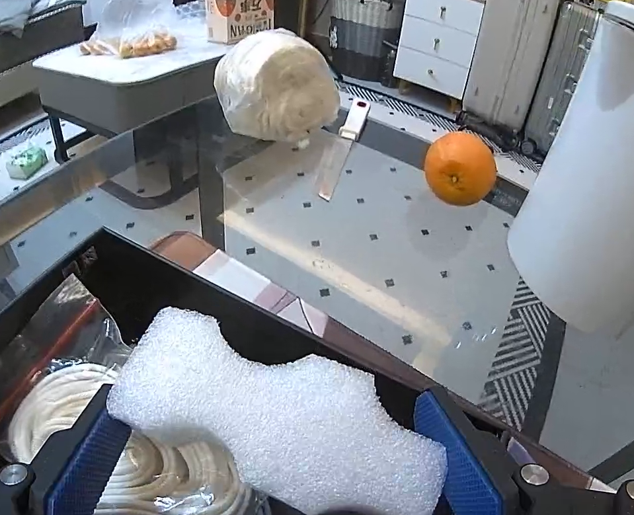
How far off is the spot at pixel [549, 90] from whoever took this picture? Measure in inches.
54.0in

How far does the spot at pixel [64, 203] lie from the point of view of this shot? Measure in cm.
28.3cm

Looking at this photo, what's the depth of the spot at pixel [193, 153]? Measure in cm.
35.2cm

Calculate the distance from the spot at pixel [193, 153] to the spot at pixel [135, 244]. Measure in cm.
22.9cm

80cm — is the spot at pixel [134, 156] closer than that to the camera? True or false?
true

